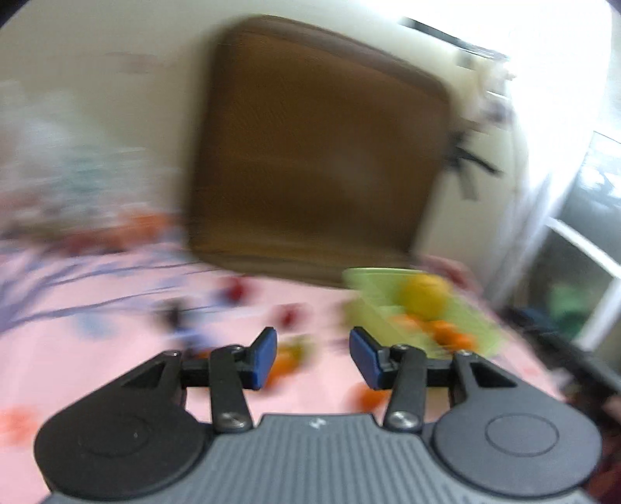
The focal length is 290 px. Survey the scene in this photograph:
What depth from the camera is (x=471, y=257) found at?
0.60 m

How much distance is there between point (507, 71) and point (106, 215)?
2.007ft

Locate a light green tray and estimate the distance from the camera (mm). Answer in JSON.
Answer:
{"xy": [372, 275], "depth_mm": 349}

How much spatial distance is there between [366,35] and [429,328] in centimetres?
40.2

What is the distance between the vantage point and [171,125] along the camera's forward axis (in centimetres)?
29.7

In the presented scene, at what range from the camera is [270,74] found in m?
0.29

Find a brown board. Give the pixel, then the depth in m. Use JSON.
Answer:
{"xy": [318, 155], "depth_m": 0.362}

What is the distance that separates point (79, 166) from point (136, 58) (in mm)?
149

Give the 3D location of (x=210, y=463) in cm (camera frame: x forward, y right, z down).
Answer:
(4.5, -2.1, 3.9)

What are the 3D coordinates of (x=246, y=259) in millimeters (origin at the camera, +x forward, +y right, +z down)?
(357, -90, -10)

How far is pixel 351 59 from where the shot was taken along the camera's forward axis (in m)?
0.30

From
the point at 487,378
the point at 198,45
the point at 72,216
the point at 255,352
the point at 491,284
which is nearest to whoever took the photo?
the point at 487,378

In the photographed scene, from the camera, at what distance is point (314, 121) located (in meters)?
0.34

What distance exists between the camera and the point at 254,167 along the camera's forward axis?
350 millimetres

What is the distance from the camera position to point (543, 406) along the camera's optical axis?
51 mm

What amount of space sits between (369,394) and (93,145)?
40.5 cm

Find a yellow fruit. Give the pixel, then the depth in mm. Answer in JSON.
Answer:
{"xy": [422, 297], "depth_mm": 358}

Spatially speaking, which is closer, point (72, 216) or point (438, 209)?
point (72, 216)

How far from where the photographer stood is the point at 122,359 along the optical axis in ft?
0.55

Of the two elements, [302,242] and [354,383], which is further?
[302,242]
